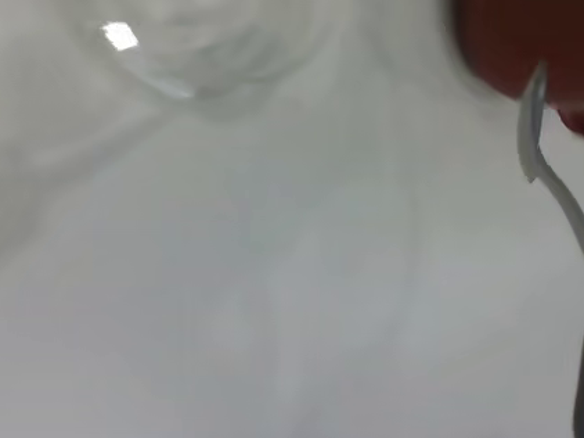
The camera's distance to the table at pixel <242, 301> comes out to 0.27m.
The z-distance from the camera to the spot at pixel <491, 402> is 0.41m.
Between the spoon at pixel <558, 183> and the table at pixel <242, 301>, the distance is 0.23m.
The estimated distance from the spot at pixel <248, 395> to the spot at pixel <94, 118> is 0.11m.
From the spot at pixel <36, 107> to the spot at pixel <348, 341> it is 0.15m.
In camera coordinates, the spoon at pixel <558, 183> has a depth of 0.44m.
